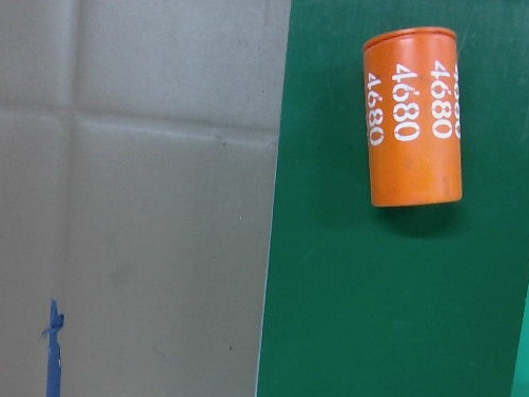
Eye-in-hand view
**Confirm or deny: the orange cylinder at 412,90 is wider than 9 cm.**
no

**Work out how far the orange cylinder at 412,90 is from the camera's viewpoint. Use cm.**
22.8 cm

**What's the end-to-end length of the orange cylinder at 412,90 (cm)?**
8.1 cm

